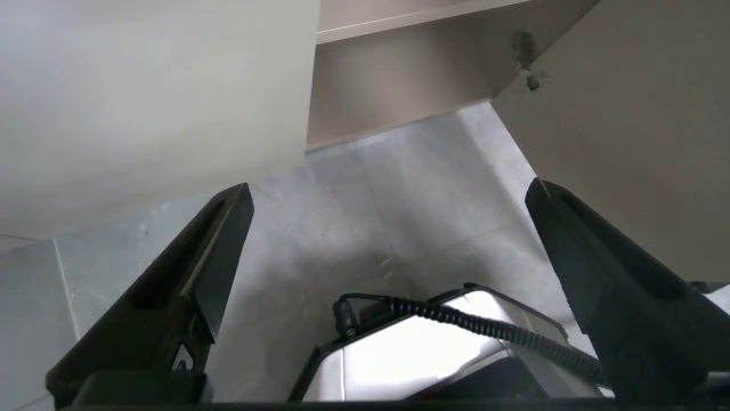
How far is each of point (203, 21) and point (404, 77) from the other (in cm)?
49.3

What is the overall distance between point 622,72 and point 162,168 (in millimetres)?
592

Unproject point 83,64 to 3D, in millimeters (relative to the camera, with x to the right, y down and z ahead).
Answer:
(-183, -95, 239)

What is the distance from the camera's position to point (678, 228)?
0.502 m

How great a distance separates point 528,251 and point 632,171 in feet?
0.959

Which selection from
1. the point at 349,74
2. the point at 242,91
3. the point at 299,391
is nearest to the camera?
the point at 242,91

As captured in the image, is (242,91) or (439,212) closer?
(242,91)

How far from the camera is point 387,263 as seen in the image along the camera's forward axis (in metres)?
0.722

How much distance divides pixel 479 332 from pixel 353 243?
12.25 inches

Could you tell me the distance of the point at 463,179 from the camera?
0.783 m

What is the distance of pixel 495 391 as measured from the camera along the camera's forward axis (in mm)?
488

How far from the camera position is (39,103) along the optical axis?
0.257 meters

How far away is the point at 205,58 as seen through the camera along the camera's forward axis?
10.96 inches

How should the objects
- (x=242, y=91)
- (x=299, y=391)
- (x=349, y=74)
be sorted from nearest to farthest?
1. (x=242, y=91)
2. (x=299, y=391)
3. (x=349, y=74)

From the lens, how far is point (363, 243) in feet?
2.364

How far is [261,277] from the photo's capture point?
673 mm

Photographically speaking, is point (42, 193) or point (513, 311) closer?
point (42, 193)

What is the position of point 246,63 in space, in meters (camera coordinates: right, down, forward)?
(-0.097, -0.121, 0.304)

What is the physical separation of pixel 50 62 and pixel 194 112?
0.406ft

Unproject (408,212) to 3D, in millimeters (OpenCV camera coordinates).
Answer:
(88, 4, 749)

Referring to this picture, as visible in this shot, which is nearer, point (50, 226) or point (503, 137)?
point (50, 226)

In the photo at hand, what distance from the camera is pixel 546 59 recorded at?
1.851 ft

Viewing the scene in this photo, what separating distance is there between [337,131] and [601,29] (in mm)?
402
